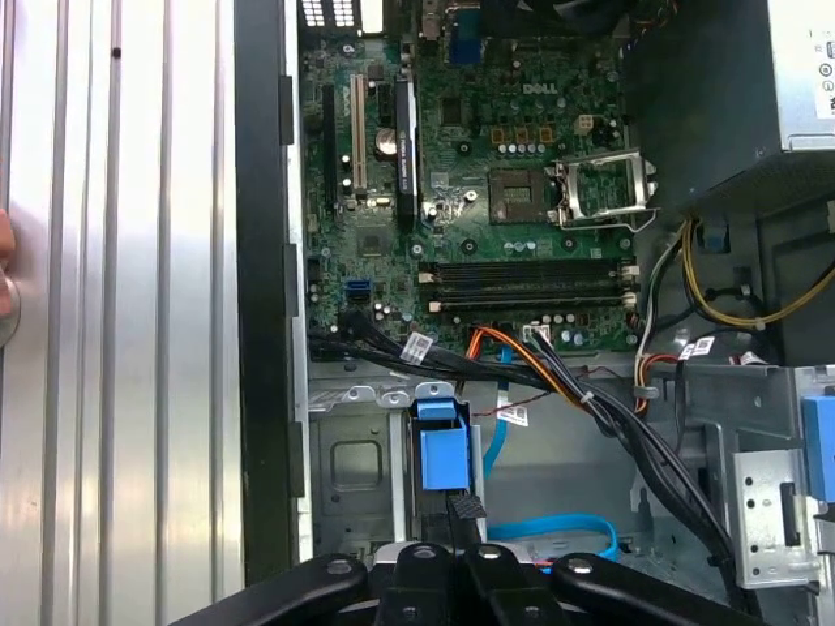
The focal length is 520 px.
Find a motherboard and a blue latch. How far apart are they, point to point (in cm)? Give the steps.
Motherboard: pixel (436, 140), depth ~ 39.2 cm
Blue latch: pixel (818, 410), depth ~ 22.9 cm
Gap across the image ~ 24.2 cm
Depth gap = 39.2 - 22.9 = 16.3 cm
Distance = sqrt(gap across the image**2 + depth gap**2) = sqrt(24.2**2 + 16.3**2) = 29.2 cm
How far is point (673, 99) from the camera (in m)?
0.344
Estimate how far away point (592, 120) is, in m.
0.396
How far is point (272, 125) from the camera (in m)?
0.224
